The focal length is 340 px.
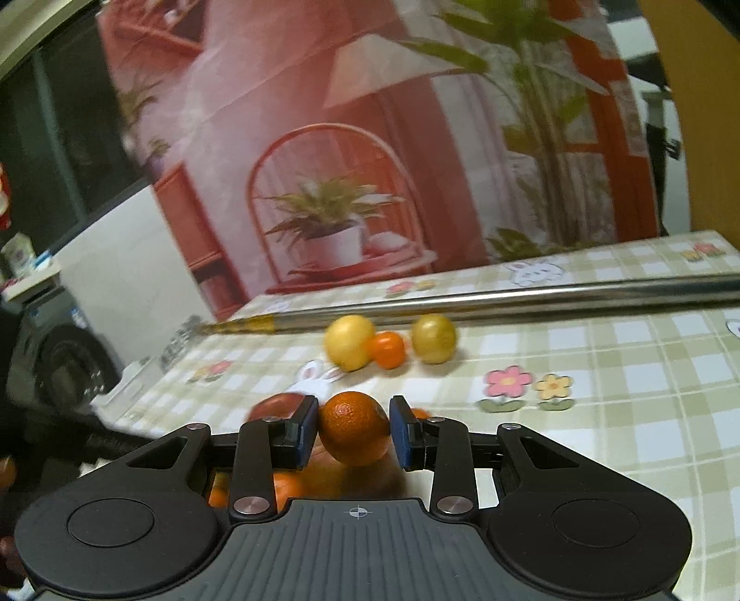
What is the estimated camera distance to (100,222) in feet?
3.905

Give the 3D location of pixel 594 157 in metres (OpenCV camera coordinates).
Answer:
(0.448, -0.309, 0.476)

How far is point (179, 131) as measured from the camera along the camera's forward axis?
75.4 cm

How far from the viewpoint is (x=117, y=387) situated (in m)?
1.168

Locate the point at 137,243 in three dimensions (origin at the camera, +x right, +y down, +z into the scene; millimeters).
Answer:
(-949, -343, 1267)

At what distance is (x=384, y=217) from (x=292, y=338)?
36.2cm

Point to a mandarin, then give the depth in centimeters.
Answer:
[355,432], 12.7 centimeters

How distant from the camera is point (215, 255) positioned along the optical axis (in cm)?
93.7

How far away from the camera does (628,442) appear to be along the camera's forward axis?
16.1cm

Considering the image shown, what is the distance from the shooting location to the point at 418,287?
1.664 feet

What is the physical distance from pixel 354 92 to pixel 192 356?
61.2 centimetres

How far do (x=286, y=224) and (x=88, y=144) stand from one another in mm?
1442

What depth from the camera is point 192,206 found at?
2.856 ft

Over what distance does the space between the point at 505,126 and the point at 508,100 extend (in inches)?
2.10

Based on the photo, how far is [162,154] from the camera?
0.808 meters

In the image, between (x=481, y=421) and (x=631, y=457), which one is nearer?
(x=631, y=457)

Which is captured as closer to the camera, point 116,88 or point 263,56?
point 263,56

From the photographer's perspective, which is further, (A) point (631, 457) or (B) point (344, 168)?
(B) point (344, 168)
